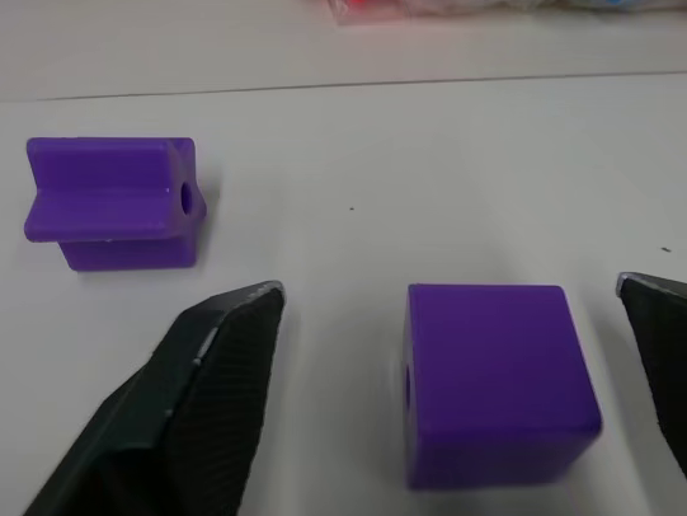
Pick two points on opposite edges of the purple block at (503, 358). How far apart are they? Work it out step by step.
Real size ≈ 3.8 cm
Opposite edges: (503, 285), (503, 486)
Size in pixels = 486 − 285 = 201 px
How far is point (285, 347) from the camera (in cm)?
11.5
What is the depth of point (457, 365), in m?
0.085
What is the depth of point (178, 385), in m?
0.061
